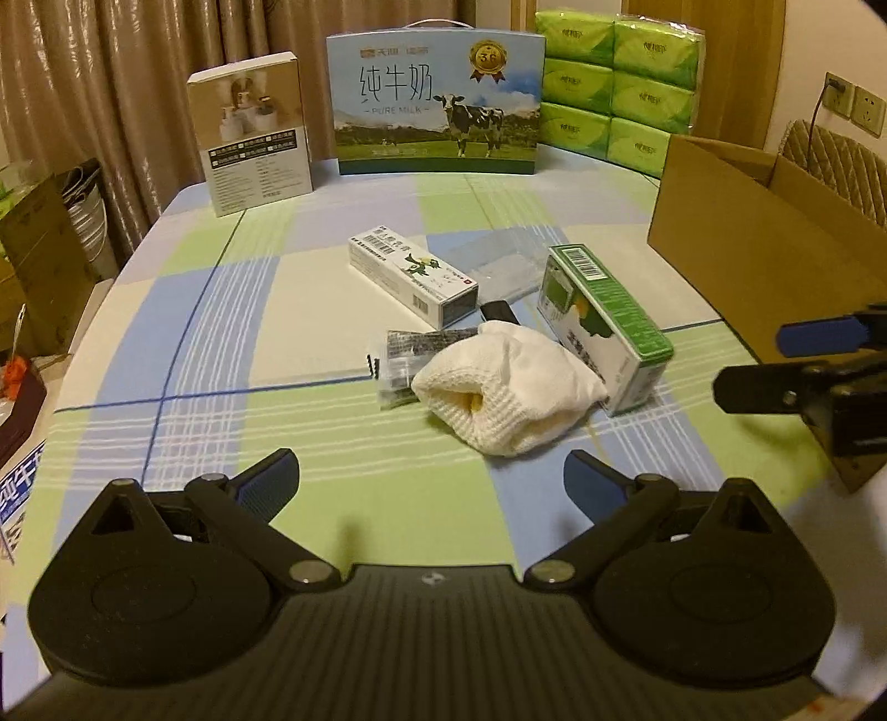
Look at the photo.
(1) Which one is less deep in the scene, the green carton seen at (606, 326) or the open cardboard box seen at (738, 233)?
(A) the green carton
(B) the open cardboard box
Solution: A
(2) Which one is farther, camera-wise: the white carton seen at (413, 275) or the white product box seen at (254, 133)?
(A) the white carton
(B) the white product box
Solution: B
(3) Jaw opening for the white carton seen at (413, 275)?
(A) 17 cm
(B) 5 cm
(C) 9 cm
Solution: B
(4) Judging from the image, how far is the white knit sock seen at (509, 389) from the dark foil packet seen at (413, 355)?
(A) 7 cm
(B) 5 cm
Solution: A
